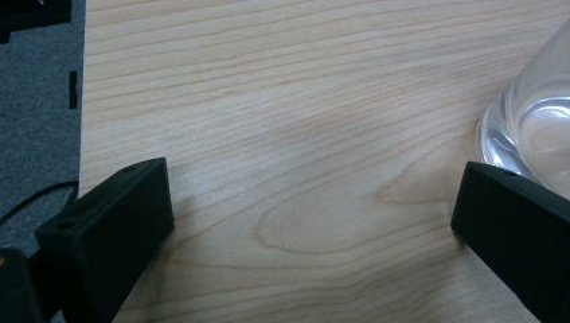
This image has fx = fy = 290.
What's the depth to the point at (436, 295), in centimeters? 10.4cm
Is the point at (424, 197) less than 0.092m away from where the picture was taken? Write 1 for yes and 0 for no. 0
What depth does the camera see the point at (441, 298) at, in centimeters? 10.4cm
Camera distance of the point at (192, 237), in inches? 4.3in
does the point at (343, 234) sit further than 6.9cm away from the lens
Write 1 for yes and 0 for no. 1
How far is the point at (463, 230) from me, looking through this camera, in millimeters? 98mm
